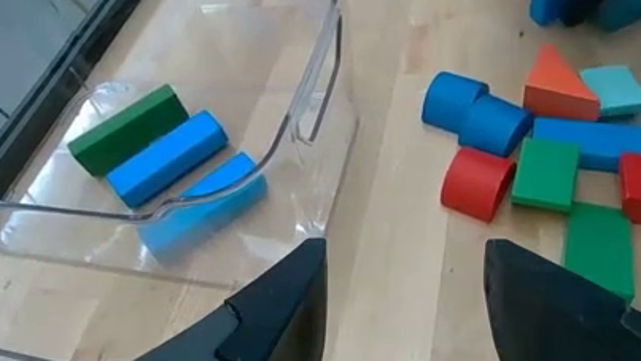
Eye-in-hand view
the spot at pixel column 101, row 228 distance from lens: 32.6 cm.
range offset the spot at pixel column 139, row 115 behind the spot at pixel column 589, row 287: 26.1 cm.
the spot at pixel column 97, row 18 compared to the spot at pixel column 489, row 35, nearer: The spot at pixel column 489, row 35.
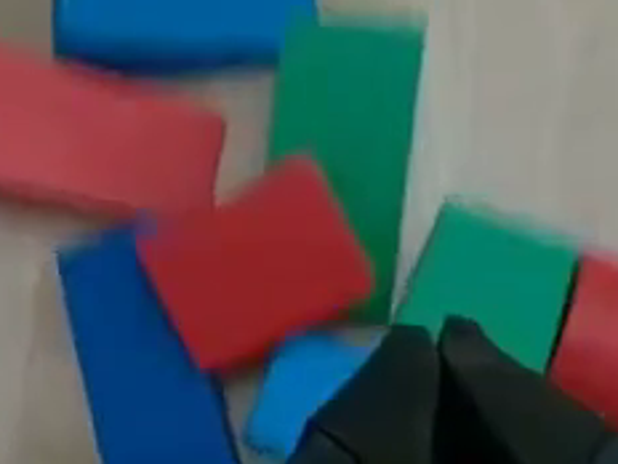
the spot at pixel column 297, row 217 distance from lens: 16.9 cm.
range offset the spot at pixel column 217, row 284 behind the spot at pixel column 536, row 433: 9.2 cm.
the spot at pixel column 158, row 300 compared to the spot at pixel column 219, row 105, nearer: The spot at pixel column 158, row 300.
